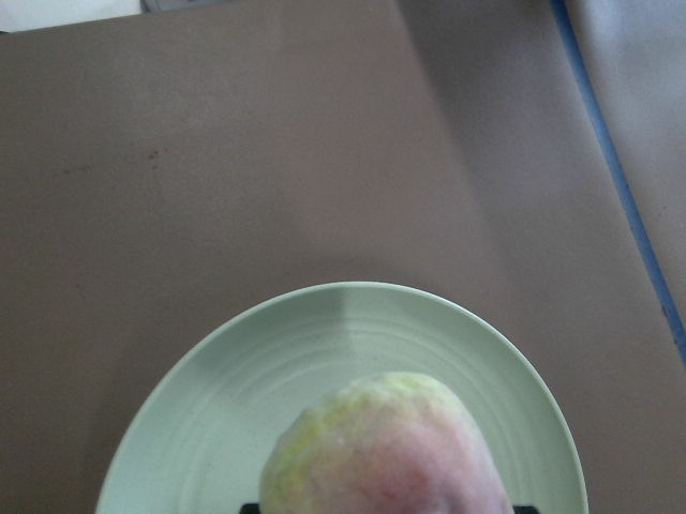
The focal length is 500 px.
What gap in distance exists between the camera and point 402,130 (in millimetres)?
293

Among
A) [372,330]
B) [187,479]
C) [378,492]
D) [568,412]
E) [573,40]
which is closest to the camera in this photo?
[378,492]

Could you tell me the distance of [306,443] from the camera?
19.2cm

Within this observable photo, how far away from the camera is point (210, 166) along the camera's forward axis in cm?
26.3

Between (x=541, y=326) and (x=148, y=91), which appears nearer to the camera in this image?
(x=148, y=91)

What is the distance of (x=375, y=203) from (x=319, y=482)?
15.3 cm

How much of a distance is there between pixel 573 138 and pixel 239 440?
0.27 m

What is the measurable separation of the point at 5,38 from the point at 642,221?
15.16 inches

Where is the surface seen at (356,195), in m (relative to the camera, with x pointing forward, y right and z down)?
(0.279, 0.007, -0.034)

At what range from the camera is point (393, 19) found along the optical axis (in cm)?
30.6

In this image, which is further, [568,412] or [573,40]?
[573,40]

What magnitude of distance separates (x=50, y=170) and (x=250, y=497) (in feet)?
0.61

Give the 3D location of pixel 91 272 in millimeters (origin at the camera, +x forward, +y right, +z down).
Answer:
(240, -123, 8)

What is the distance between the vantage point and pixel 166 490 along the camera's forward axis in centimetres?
21.9

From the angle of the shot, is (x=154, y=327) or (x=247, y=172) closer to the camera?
(x=154, y=327)

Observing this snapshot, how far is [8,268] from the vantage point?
23.2 cm

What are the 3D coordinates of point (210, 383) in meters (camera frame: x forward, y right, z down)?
(0.228, -0.061, 0.059)

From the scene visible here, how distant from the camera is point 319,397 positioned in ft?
0.81

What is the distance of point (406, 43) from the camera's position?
0.30m

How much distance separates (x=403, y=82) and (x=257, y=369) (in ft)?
0.61

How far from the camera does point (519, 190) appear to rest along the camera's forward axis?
0.30 meters

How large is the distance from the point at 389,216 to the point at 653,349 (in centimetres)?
18.7

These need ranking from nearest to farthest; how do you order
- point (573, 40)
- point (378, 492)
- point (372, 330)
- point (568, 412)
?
1. point (378, 492)
2. point (372, 330)
3. point (568, 412)
4. point (573, 40)
